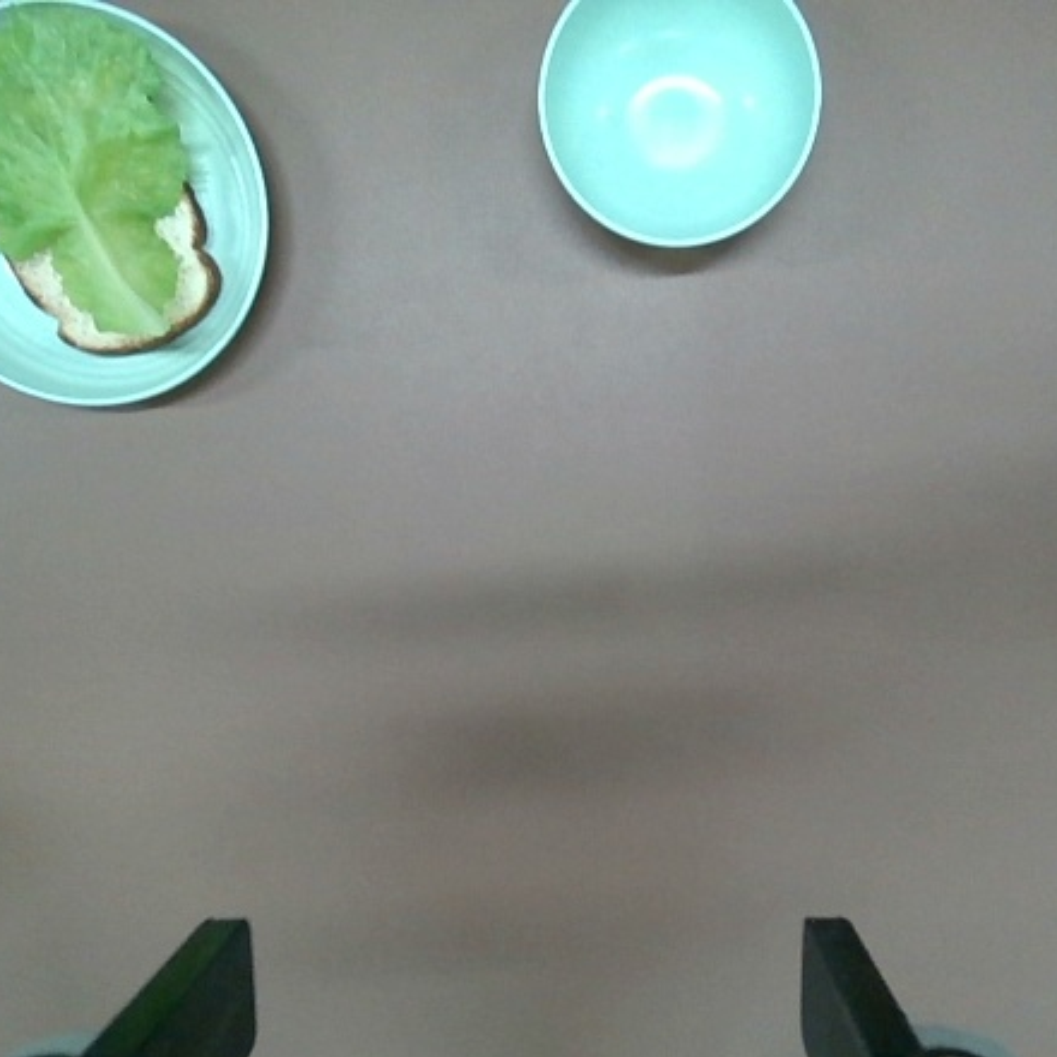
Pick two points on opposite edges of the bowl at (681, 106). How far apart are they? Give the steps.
True size ≈ 13.3 cm
Opposite edges: (541, 123), (817, 123)
Size in the image = 817 - 541 = 276 px
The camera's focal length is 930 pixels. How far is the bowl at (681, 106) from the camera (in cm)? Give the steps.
Depth = focal length × true size / size in the image = 930 × 13.3 / 276 = 44.8 cm
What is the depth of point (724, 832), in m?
0.575
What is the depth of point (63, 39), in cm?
45.7
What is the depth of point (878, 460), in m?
0.530
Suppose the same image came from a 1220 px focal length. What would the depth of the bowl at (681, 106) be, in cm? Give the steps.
Depth = focal length × true size / size in the image = 1220 × 13.3 / 276 = 58.8 cm
